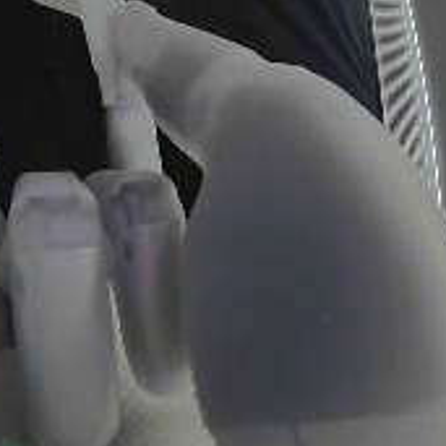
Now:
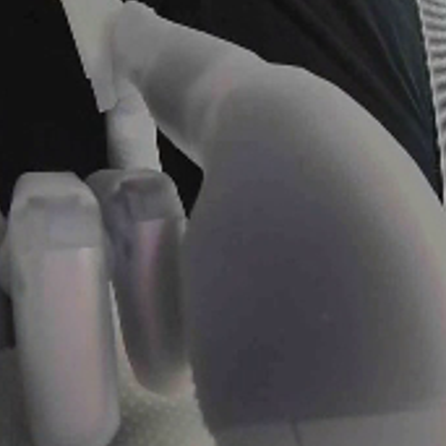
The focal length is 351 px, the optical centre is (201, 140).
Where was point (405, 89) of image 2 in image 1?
[350, 51]
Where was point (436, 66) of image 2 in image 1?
[381, 29]
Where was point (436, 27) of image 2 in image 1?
out of view
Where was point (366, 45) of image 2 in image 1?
[308, 3]
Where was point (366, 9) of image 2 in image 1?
out of view
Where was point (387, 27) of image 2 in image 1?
out of view
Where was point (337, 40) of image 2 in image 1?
out of view
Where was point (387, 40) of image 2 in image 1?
out of view
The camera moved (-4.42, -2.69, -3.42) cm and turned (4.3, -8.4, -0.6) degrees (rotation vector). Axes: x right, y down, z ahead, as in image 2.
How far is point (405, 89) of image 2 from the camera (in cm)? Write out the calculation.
Same point in image 1: (350, 51)
Lens distortion: too large to triangulate
Depth: about 138.4 cm
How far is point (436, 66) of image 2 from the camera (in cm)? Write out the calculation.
Same point in image 1: (381, 29)
Lens distortion: too large to triangulate
Depth: about 154.7 cm
